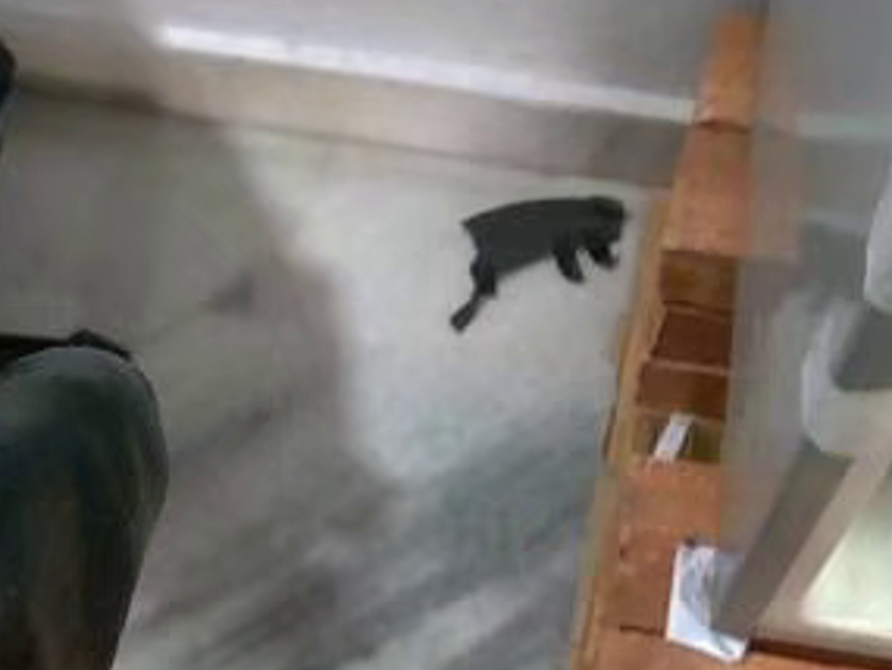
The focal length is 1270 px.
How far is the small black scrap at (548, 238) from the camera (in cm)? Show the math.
Physical span ~ 12.8 cm
Edge pixels: (471, 271), (623, 207)
Span in the image = sqrt((623 - 471)**2 + (271 - 207)**2) = 165 px
Depth = focal length * physical span / span in the image = 1270 * 12.8 / 165 = 98.5 cm
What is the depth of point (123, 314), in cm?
92.4
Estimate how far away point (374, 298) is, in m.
0.93
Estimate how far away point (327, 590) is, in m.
0.84
